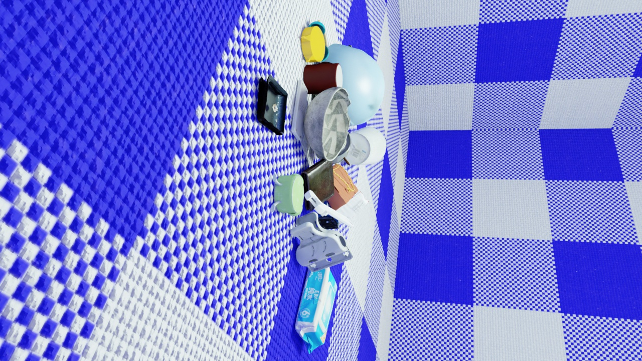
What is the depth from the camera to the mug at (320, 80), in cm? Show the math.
Edges: (303, 78), (342, 78)
Physical size across the view ≈ 9.9 cm
Size in pixels = 342 − 303 = 39 px
Focal length ≈ 460 px
Distance from the camera = focal length × physical size ÷ size in pixels = 460 × 9.9 ÷ 39 = 116.8 cm
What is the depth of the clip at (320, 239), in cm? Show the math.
Edges: (307, 213), (328, 267)
Physical size across the view ≈ 13.7 cm
Size in pixels = √((328 − 307)² + (267 − 213)²) = 58 px
Distance from the camera = focal length × physical size ÷ size in pixels = 460 × 13.7 ÷ 58 = 108.7 cm
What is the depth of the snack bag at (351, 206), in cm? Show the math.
Edges: (344, 223), (368, 202)
Physical size across the view ≈ 9.6 cm
Size in pixels = √((368 − 344)² + (223 − 202)²) = 32 px
Distance from the camera = focal length × physical size ÷ size in pixels = 460 × 9.6 ÷ 32 = 138.0 cm
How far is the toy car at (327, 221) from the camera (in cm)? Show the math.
Edges: (318, 221), (338, 221)
Physical size across the view ≈ 5.6 cm
Size in pixels = 338 − 318 = 20 px
Distance from the camera = focal length × physical size ÷ size in pixels = 460 × 5.6 ÷ 20 = 128.8 cm
